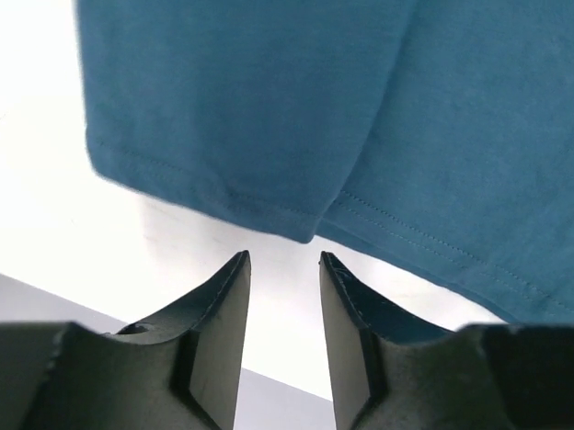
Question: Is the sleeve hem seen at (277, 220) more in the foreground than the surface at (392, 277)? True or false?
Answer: true

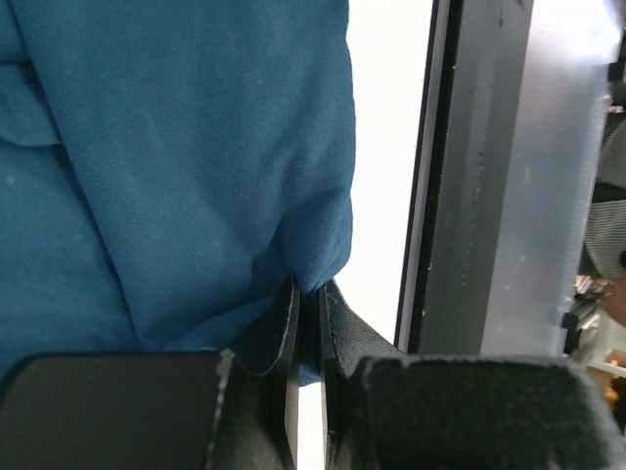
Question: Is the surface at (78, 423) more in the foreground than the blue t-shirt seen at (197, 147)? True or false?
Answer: true

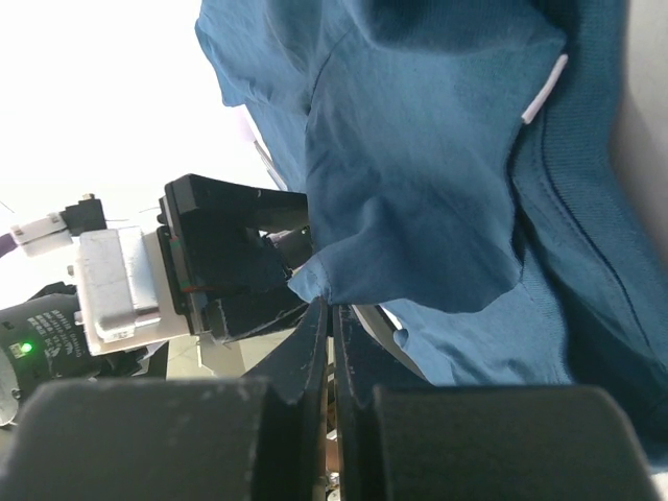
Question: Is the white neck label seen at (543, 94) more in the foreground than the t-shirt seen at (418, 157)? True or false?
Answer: true

